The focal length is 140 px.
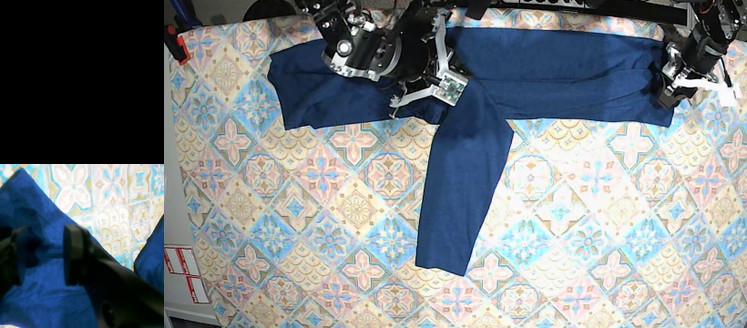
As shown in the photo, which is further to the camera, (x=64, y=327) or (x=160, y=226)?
(x=160, y=226)

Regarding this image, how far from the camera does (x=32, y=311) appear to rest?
162 mm

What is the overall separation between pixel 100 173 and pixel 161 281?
1.055 ft

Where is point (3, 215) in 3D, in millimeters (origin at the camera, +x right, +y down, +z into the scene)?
(-77, -31, 129)

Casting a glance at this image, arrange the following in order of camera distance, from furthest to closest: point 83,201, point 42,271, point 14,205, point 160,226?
point 160,226
point 83,201
point 42,271
point 14,205

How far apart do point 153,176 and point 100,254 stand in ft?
1.134

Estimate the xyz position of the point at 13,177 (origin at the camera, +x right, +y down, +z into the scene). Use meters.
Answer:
(-0.074, -0.075, 0.143)

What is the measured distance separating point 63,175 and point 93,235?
10.3cm

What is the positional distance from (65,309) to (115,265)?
0.141 m

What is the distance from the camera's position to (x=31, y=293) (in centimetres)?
15.8

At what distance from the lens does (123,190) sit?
0.286 meters

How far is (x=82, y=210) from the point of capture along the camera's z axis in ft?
0.721

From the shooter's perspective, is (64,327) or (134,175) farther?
(134,175)

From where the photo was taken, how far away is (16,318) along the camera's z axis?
0.490 ft

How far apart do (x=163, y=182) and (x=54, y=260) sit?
358 mm

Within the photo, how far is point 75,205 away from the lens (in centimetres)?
20.9

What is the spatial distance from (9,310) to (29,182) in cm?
14.2

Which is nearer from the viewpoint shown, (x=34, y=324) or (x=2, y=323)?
(x=2, y=323)

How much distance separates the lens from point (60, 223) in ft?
0.563

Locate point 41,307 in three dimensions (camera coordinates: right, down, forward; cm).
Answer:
(-4.9, 7.5, 17.0)

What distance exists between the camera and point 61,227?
0.172 meters

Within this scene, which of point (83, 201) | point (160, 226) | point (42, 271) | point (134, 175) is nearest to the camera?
point (42, 271)

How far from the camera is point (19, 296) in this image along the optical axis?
0.490 ft
